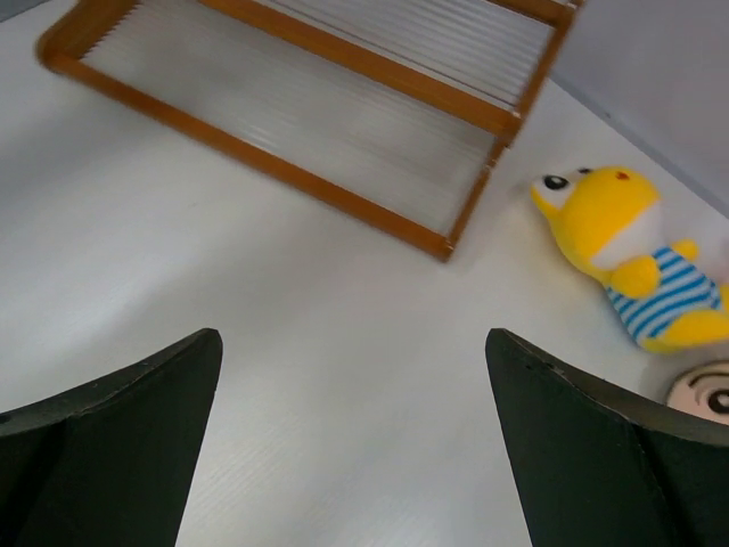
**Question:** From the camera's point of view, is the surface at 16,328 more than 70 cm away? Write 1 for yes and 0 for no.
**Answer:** 0

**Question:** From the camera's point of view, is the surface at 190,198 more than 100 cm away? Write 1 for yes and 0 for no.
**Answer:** 0

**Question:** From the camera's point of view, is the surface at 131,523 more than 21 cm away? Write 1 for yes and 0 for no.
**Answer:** 0

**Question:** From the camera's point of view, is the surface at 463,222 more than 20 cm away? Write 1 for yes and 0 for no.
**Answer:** 1

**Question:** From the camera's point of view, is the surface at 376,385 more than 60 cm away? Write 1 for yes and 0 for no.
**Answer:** 0

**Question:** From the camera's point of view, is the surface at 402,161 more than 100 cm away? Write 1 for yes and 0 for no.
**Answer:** 0

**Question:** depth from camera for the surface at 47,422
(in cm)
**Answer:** 7.3 cm

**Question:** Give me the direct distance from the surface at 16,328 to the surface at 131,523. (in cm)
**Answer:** 40.1 cm

